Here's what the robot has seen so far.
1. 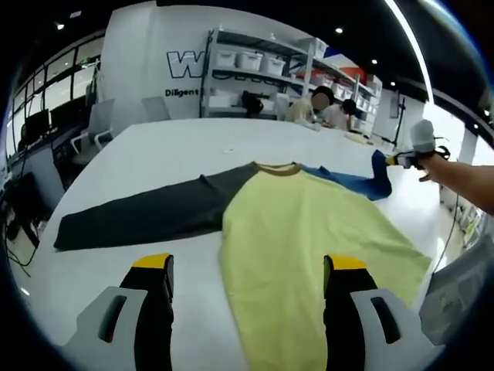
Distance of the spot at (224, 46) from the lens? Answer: About 1.874 meters
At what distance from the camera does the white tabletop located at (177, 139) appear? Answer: About 0.541 meters
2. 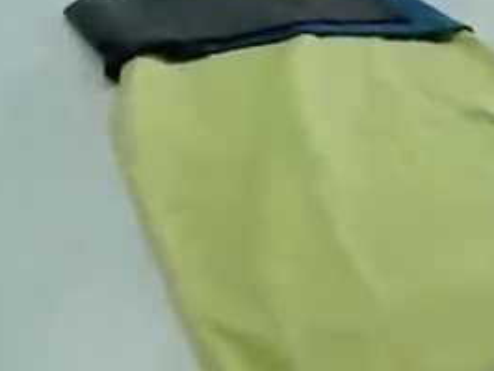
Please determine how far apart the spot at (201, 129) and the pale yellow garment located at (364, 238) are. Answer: About 0.099 meters
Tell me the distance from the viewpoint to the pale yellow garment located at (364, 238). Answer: About 0.166 meters
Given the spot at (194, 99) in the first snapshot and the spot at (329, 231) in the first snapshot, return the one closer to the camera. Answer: The spot at (329, 231) in the first snapshot
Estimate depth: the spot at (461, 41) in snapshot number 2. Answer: About 0.325 meters
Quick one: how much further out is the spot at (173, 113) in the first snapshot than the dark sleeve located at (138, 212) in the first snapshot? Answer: About 1.958 meters
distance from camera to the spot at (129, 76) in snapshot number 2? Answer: About 0.223 meters
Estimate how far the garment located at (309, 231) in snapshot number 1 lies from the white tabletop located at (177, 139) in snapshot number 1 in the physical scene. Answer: About 0.530 meters
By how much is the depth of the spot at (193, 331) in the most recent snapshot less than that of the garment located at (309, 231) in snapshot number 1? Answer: 0.092 meters
